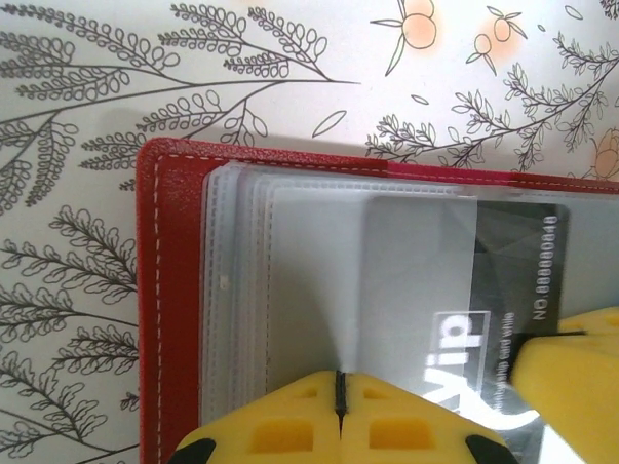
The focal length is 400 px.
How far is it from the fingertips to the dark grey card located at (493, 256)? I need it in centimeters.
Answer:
Close to 5.0 cm.
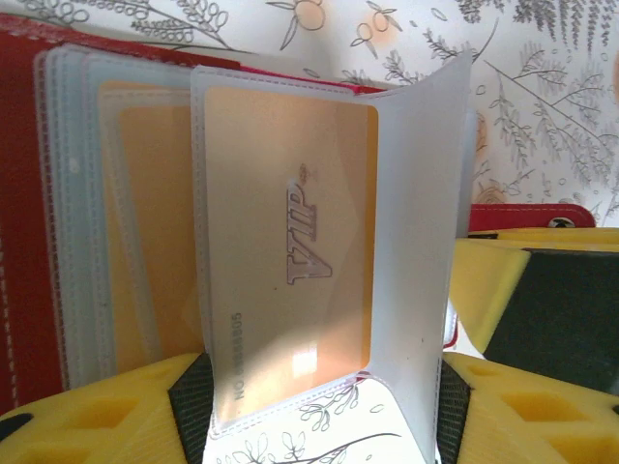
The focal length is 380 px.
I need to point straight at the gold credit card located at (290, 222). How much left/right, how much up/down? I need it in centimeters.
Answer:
Roughly 0.8 cm to the left and 3.2 cm up.
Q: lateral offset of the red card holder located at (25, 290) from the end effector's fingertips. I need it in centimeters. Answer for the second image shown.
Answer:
Around 6.1 cm to the left.
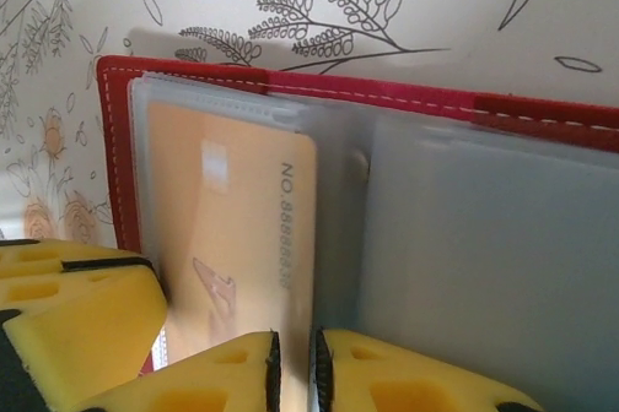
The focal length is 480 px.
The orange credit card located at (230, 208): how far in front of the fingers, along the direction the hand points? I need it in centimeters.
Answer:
About 1.7 cm along the axis.
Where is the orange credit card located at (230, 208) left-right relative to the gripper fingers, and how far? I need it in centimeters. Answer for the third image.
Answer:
Something like 1.4 cm to the left.
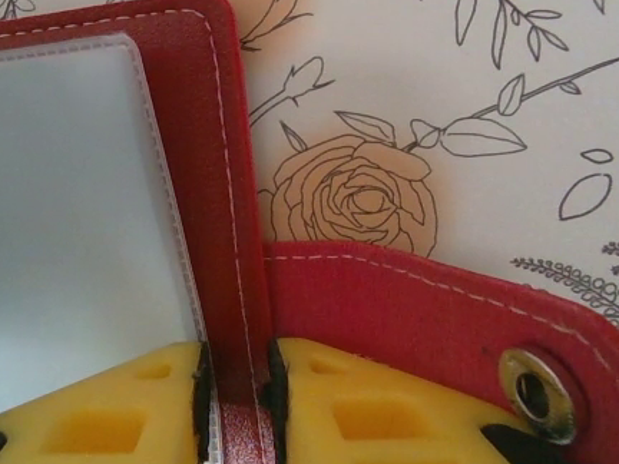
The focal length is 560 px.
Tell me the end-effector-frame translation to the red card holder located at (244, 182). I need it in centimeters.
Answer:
The move is 0.1 cm to the right, 2.9 cm up and 1.1 cm forward.
